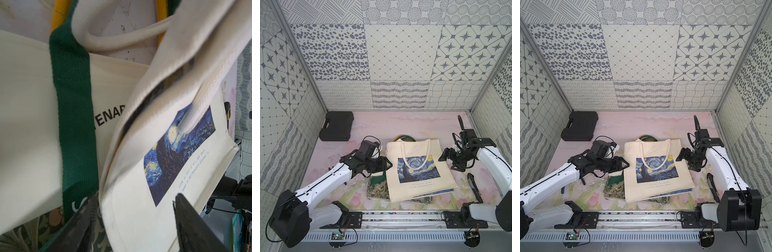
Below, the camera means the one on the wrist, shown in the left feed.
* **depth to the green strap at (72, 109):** 13.9 cm.
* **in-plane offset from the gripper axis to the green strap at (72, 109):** Left: 6.3 cm and up: 3.6 cm.
